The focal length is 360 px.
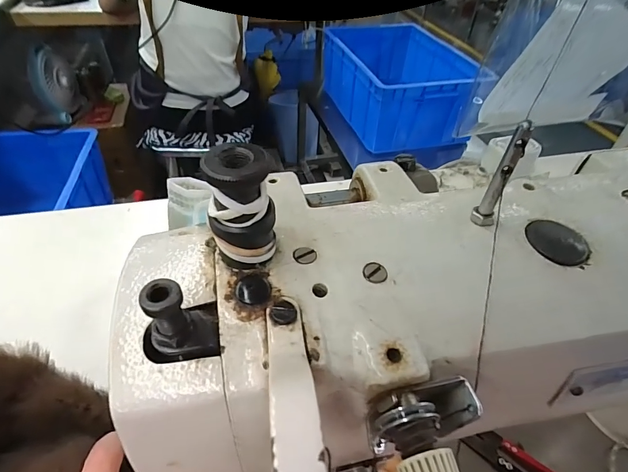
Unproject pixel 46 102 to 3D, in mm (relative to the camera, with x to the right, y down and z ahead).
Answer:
(-936, -466, 1242)

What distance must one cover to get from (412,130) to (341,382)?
1056mm

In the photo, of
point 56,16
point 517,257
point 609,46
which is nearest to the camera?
point 517,257

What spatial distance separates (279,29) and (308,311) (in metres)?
1.574

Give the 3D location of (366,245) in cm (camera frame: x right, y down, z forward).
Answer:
(1.8, 0.3, 12.4)

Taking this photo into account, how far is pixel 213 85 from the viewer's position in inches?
41.53

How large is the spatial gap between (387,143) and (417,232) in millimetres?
989

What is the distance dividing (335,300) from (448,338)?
0.035 metres

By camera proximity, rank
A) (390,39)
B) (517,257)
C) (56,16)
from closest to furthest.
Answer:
(517,257) → (56,16) → (390,39)

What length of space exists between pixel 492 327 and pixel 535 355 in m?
0.018

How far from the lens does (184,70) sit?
1.009 m

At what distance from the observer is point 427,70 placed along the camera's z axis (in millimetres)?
1312

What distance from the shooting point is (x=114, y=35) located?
2.225m

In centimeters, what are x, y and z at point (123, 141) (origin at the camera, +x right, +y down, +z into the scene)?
(-78.9, -39.0, 147.5)

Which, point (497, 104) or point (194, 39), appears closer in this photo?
point (497, 104)

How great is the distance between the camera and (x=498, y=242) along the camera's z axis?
0.127m

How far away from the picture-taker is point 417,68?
137.3 cm

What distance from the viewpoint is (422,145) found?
1104 millimetres

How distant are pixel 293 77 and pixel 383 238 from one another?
207.5 cm

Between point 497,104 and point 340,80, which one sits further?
point 340,80

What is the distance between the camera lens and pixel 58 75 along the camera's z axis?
1257 millimetres

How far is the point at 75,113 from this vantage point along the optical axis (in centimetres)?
131.7

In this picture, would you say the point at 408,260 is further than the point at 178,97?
No
